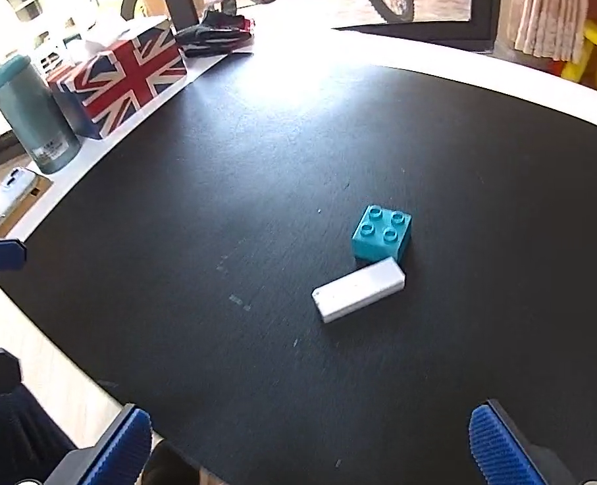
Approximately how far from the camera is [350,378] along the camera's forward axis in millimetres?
221

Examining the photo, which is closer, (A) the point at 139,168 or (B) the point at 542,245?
(B) the point at 542,245

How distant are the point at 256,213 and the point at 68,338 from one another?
0.18m

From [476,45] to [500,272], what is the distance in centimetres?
145.5

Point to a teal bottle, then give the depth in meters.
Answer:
(35, 111), 0.392 meters

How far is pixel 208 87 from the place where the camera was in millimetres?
490

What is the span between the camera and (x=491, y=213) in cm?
28.1

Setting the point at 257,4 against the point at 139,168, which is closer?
the point at 139,168

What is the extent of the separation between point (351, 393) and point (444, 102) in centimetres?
31.1

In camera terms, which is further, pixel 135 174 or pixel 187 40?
pixel 187 40

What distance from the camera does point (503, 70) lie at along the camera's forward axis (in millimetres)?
420

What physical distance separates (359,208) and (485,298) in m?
0.12

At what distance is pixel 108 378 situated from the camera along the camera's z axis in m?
0.25

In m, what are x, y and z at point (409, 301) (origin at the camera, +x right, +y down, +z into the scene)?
(0.069, 0.036, 0.246)

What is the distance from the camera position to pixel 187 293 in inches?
11.07

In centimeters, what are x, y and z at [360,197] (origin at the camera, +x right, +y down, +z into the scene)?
(4.8, -3.6, 31.2)

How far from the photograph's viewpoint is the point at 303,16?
64.95 inches

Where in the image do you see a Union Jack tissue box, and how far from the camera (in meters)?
(131, 72), 0.459 meters

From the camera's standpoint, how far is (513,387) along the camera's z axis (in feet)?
0.65
